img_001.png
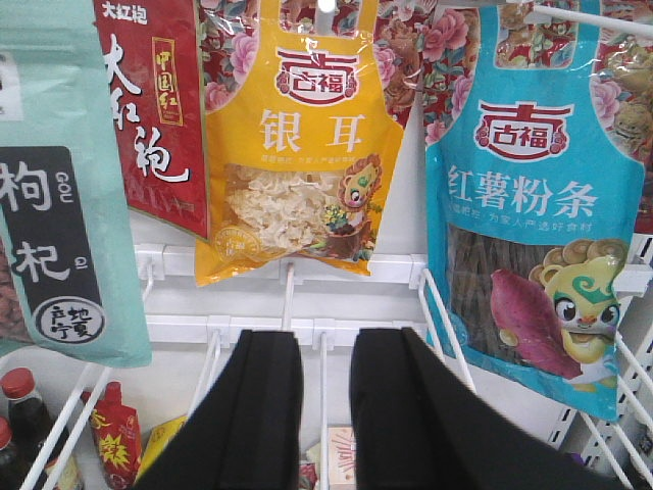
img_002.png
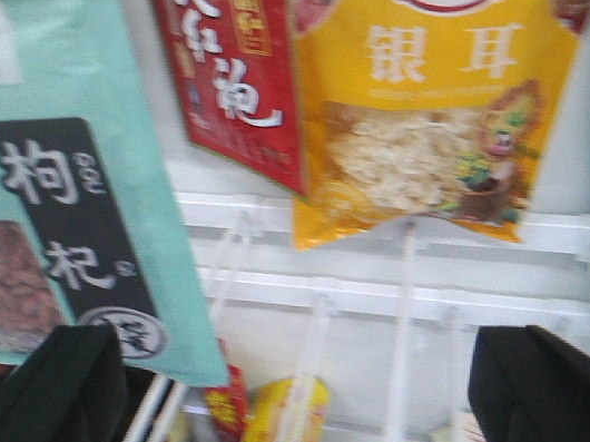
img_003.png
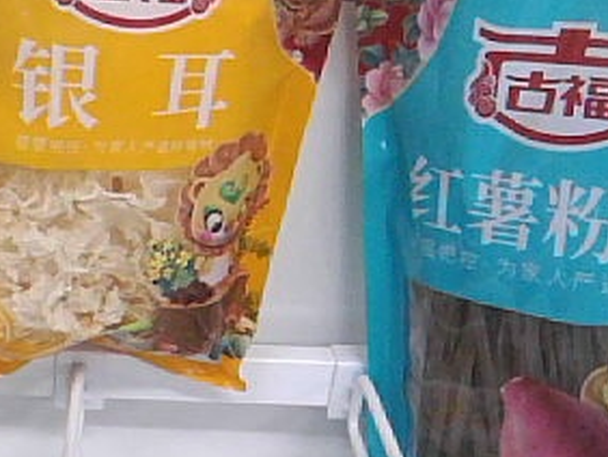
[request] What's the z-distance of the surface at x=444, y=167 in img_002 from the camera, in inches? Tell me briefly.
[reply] Maybe 14.8 inches.
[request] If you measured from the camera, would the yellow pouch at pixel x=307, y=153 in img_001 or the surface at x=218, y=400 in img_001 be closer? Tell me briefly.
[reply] The surface at x=218, y=400 in img_001, it seems.
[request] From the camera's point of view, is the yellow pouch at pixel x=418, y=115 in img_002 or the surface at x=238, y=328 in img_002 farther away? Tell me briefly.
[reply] Farther: the surface at x=238, y=328 in img_002
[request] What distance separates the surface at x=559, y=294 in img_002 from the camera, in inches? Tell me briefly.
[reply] Close to 19.8 inches.
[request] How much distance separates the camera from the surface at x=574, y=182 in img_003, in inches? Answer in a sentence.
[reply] Its depth is about 17.2 inches.
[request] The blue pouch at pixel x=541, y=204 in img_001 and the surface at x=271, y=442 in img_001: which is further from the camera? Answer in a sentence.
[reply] It would be the blue pouch at pixel x=541, y=204 in img_001.
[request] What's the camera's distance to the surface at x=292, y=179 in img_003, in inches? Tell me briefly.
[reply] About 20.5 inches from the camera.
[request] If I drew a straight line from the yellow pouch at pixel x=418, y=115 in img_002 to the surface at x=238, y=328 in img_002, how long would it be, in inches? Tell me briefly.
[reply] Somewhere around 14.8 inches.
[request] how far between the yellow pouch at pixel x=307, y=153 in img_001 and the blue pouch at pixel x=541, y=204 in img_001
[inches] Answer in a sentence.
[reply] My estimate is 7.7 inches.
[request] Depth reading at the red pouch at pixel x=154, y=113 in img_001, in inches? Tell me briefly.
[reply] Roughly 16.0 inches.
